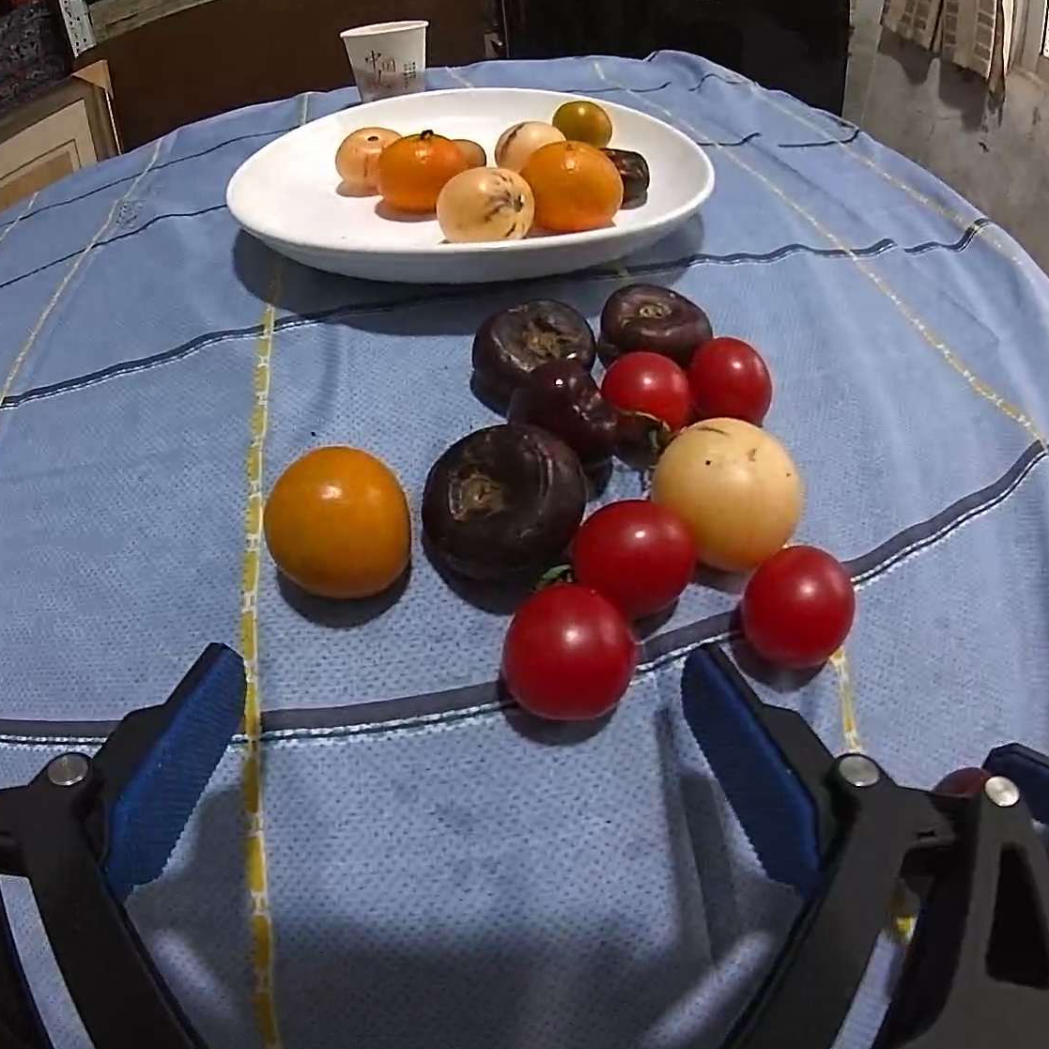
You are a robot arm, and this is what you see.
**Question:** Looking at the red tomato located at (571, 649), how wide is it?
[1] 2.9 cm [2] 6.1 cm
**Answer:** [1]

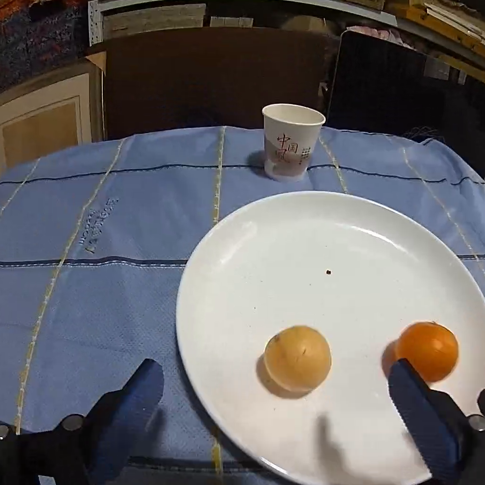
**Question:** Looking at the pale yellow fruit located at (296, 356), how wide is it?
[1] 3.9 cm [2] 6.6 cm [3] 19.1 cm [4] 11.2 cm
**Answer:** [1]

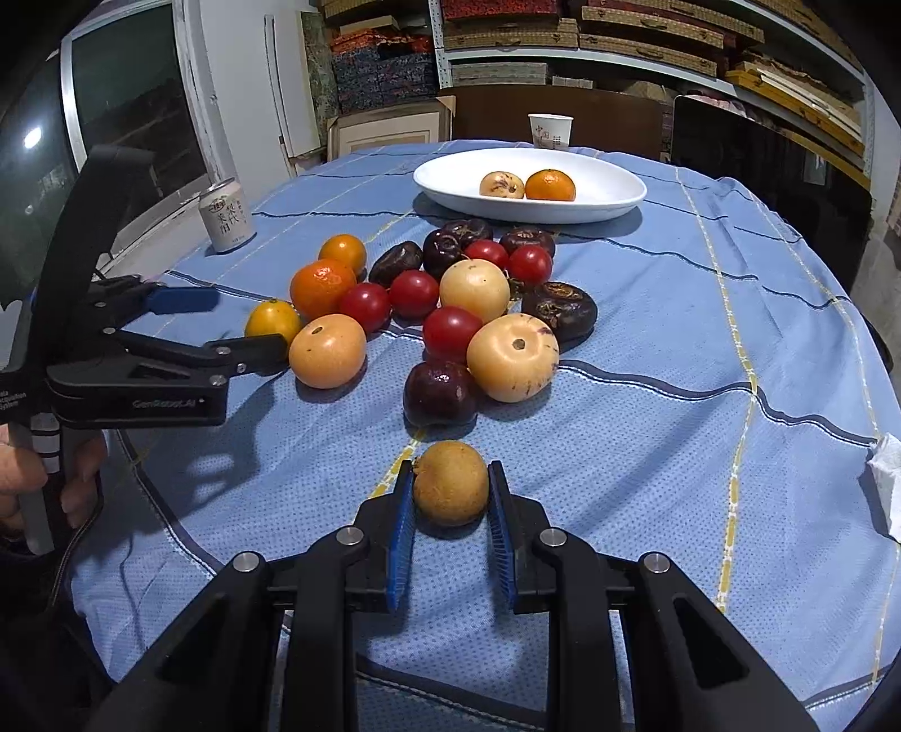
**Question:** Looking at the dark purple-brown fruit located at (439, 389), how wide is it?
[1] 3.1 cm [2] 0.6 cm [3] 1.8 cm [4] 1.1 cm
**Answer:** [1]

